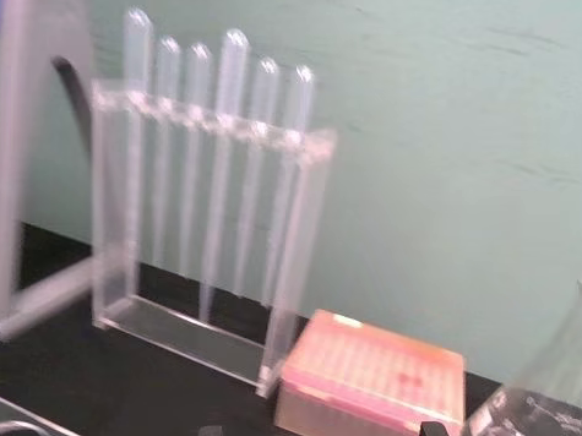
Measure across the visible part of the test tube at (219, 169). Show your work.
Real size ~ 20.6 cm
Edges: (200, 318), (237, 30)
Size in pixels = sqrt((237 - 200)**2 + (318 - 30)**2) = 290 px
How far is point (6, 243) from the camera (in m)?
0.344
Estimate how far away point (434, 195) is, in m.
0.688
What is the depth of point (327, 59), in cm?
64.7
